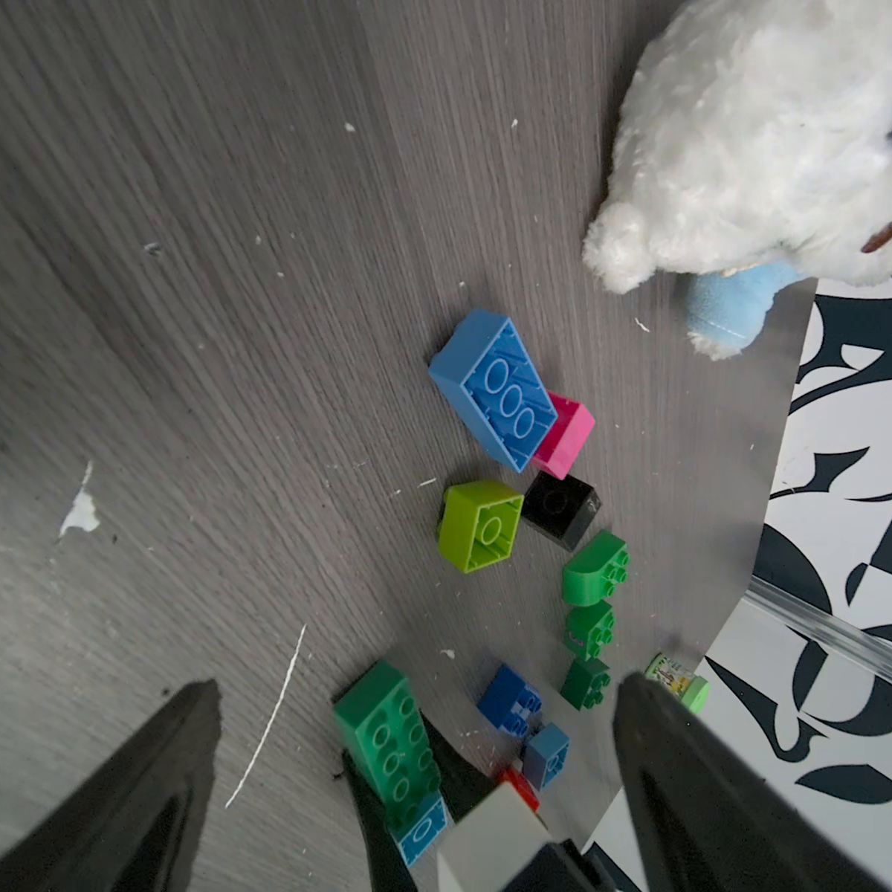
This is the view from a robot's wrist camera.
Question: tool tip to the pink brick at column 555, row 456, distance please
Answer: roughly 15.0 cm

Question: What's the range from the camera to the small blue brick at column 481, row 369?
Answer: roughly 18.9 cm

Question: For alignment with the small blue brick at column 481, row 369, would you move the gripper left or right?
Answer: right

Question: what sideways move puts the gripper in line with the green brick at column 377, row 710?
Answer: left by 1.5 cm

Question: Please estimate how far the green brick at column 377, row 710 lies ahead of the gripper tips along its pointing axis.
Answer: roughly 8.2 cm

